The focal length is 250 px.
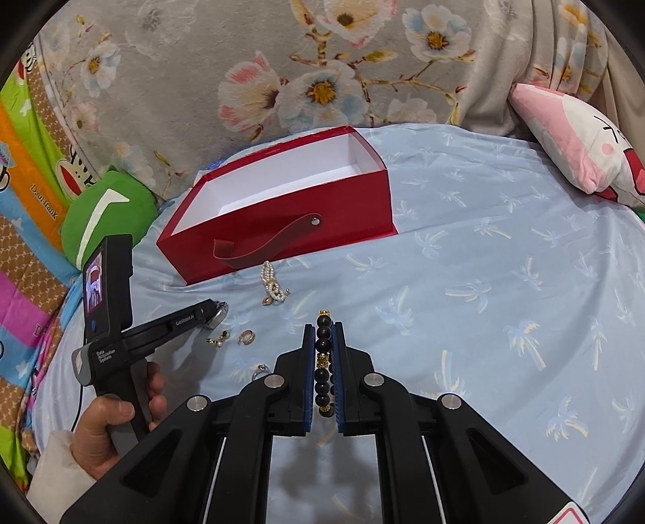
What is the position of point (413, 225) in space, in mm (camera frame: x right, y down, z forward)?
(118, -60, 315)

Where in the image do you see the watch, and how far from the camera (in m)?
(220,314), 0.279 m

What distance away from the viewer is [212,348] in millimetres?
252

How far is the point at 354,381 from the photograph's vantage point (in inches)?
2.91

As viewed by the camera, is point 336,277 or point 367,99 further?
point 367,99

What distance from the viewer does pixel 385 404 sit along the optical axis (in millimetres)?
61

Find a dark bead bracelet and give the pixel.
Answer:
(323,350)

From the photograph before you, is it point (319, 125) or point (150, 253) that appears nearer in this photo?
point (150, 253)

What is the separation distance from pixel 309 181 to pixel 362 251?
0.25 m

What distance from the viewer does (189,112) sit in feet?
1.53

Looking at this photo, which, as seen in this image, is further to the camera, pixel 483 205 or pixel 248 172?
pixel 248 172

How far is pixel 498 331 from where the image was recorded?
0.18 m

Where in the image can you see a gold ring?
(247, 335)

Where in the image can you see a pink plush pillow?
(577, 145)

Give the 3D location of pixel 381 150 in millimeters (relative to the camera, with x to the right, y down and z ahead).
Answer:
(120, -250, 468)

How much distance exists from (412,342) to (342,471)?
12.4cm

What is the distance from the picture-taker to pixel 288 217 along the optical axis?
28.9cm

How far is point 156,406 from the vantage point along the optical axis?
0.15 m

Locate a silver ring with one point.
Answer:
(260, 370)

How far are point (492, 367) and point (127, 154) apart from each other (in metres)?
0.90

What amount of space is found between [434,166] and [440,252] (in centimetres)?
24.3

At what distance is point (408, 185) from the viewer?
1.295 feet
